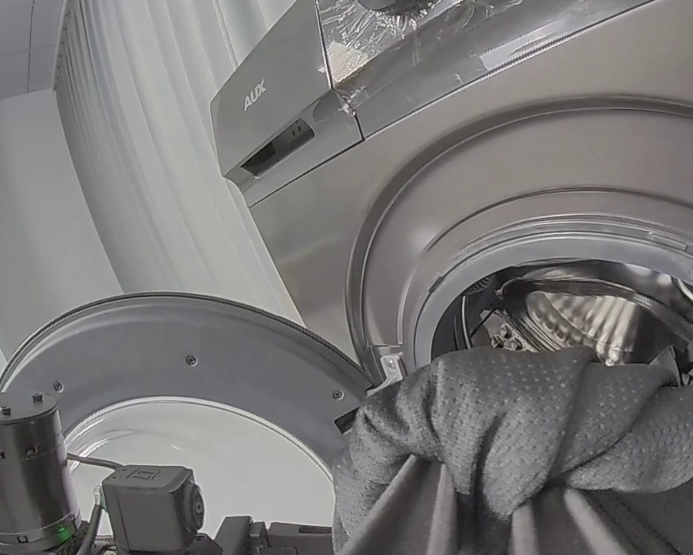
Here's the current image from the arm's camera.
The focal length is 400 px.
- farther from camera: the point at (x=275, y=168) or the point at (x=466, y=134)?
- the point at (x=275, y=168)
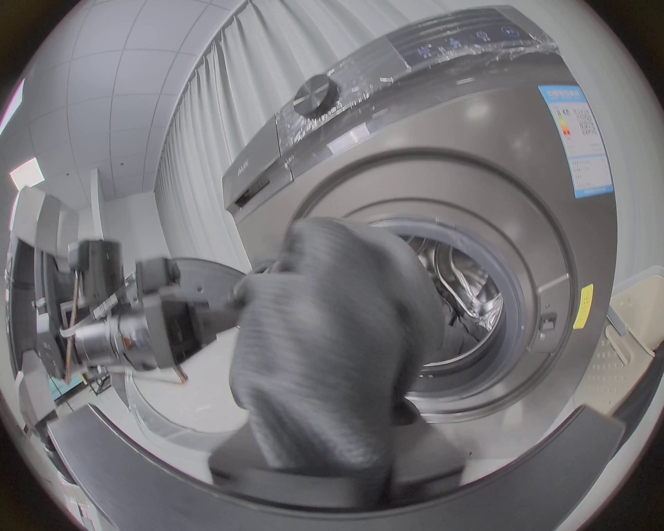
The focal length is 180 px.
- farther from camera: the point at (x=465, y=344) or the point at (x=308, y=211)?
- the point at (x=465, y=344)
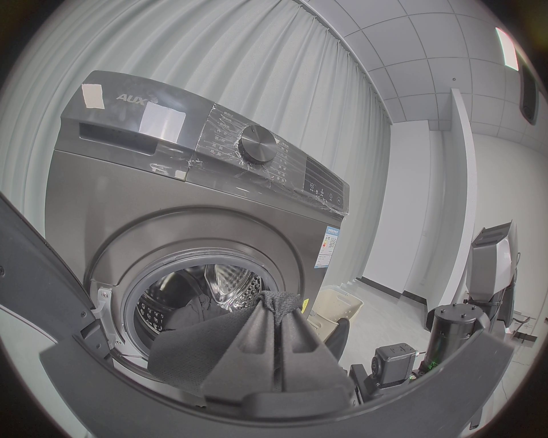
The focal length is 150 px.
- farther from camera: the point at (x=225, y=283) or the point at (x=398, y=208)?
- the point at (x=398, y=208)
